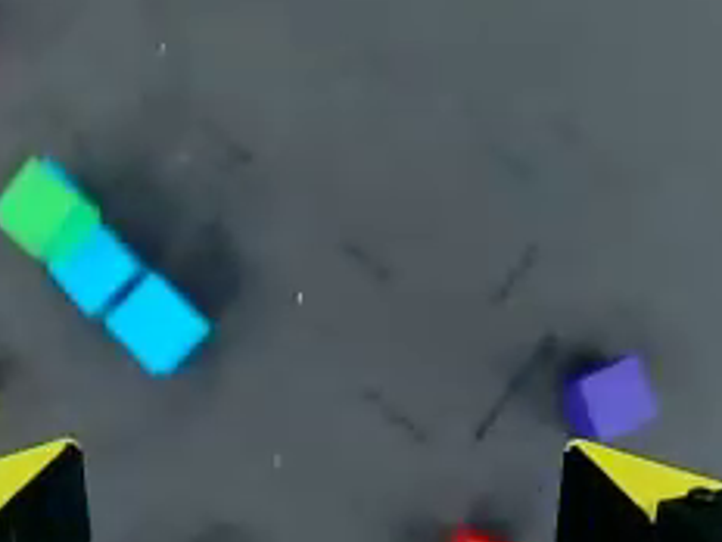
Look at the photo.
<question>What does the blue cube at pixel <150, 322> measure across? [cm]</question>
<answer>Something like 4 cm.</answer>
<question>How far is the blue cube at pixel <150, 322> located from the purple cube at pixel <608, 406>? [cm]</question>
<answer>About 19 cm, straight-line.</answer>
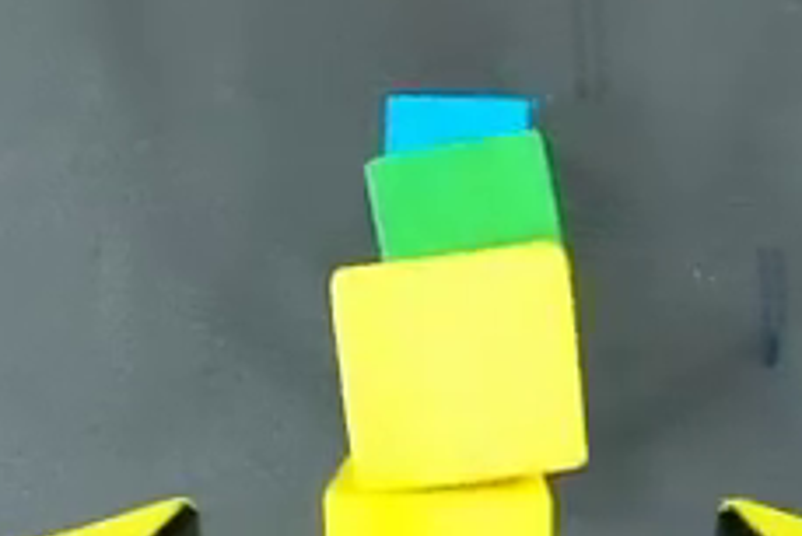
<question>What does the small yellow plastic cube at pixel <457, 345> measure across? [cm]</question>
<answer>Something like 3 cm.</answer>
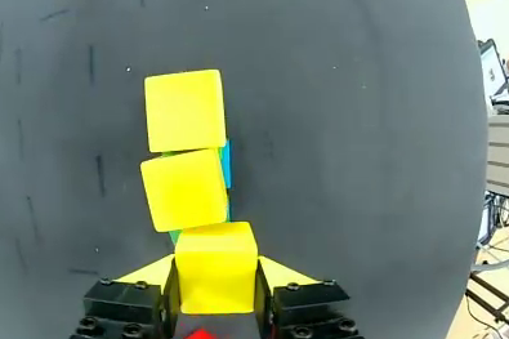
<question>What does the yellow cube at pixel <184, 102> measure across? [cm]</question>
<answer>Something like 3 cm.</answer>
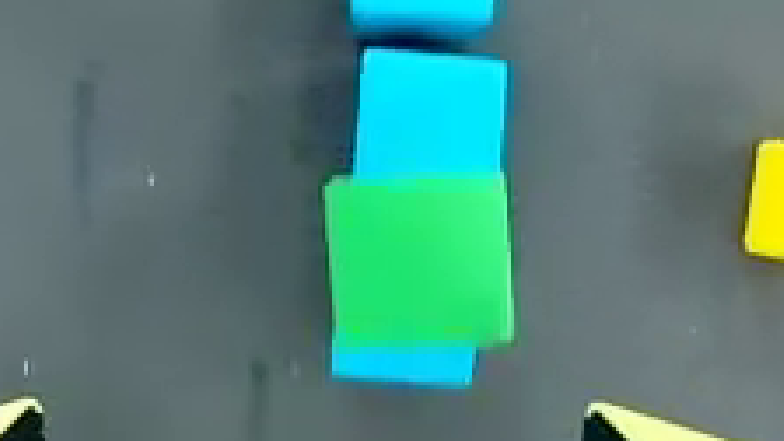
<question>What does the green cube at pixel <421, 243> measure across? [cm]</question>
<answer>Something like 3 cm.</answer>
